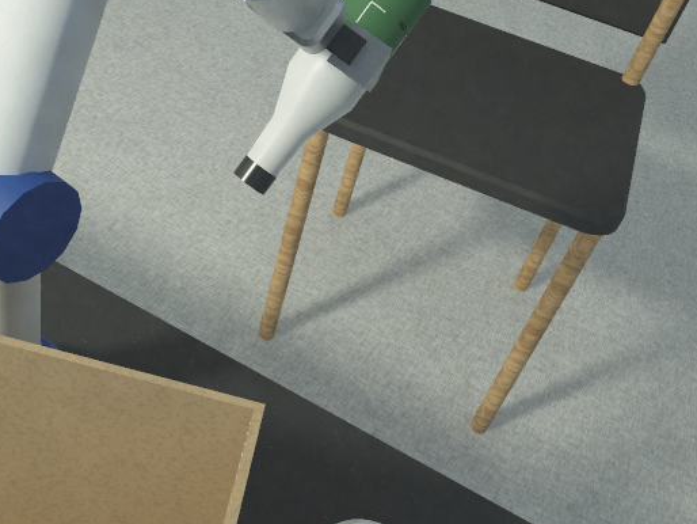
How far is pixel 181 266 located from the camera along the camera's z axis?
60.82 inches

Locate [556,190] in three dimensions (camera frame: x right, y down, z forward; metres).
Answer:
(0.264, -0.090, 1.154)

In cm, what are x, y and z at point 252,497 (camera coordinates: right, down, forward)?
(-6.1, 15.0, 55.1)

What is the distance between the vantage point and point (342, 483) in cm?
57.6

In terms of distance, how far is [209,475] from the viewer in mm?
428

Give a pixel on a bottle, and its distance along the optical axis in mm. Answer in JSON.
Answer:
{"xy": [377, 7], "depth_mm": 646}

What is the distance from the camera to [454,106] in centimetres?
124.9

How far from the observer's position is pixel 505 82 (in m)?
1.333

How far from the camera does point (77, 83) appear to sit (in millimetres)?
414

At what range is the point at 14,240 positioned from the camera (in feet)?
1.377

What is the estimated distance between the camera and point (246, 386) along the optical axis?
24.23 inches
